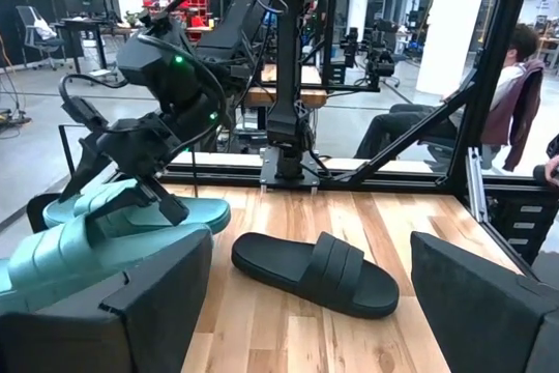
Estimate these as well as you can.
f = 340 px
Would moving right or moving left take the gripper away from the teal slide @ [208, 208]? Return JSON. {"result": "right"}
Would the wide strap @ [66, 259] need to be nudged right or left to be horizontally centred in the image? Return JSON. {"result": "right"}
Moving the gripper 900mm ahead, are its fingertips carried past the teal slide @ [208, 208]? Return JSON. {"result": true}
